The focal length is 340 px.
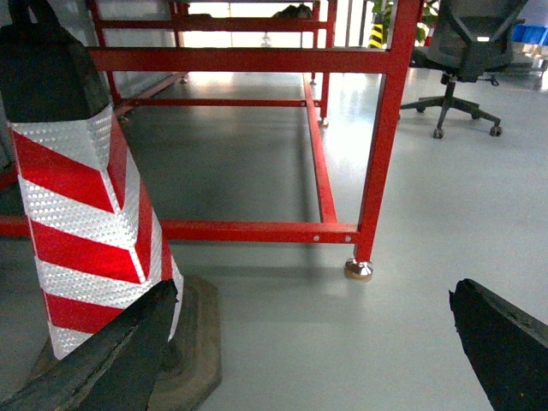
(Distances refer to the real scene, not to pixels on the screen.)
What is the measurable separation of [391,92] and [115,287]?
24.40 inches

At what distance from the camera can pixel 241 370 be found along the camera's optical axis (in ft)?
2.32

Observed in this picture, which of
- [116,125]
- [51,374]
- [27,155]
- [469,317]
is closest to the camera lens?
[51,374]

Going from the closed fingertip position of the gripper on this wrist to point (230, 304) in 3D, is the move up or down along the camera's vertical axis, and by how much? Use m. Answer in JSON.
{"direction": "down", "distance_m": 0.206}

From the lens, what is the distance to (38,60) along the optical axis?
42.2 cm

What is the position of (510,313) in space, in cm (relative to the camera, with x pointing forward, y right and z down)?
(8.5, 5.8, 2.5)

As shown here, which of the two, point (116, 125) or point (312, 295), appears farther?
point (312, 295)

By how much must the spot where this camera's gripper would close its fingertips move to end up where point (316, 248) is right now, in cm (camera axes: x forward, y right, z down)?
(96.1, 10.5, 8.7)

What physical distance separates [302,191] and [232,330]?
72.3 cm

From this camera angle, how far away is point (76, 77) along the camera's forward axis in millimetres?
445

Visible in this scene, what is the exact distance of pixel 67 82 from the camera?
43.8cm

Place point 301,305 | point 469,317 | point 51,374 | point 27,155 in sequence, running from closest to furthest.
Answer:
point 51,374, point 469,317, point 27,155, point 301,305

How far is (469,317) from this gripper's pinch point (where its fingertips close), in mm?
44

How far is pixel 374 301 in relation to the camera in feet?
2.87

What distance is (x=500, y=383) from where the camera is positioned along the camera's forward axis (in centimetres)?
8.2

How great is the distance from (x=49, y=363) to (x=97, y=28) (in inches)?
73.32

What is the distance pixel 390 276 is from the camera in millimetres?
954

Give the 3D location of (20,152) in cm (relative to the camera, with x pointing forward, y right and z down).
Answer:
(45.9, -34.5, -8.1)

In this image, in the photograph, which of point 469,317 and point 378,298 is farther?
point 378,298

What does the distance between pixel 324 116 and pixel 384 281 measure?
4.550 feet

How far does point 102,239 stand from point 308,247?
657mm

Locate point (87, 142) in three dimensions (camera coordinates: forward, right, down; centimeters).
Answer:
(46.9, -26.1, -9.7)

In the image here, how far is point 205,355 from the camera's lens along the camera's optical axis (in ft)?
2.31

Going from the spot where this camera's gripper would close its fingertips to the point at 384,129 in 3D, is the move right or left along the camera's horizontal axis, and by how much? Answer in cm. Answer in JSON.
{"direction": "right", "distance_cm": 21.2}

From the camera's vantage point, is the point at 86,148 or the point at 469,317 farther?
the point at 86,148

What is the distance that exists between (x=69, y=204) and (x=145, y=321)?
0.50 m

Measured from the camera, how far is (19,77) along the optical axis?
42.5cm
